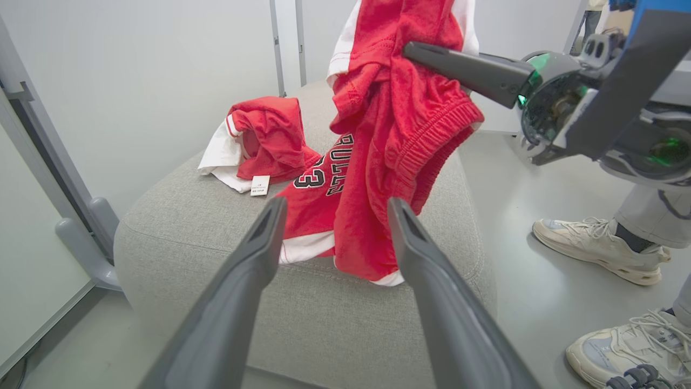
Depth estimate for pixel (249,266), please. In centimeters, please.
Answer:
7.5
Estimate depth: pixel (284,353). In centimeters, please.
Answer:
35.3
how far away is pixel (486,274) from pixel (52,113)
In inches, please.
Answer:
31.0
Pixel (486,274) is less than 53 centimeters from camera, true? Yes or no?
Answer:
yes
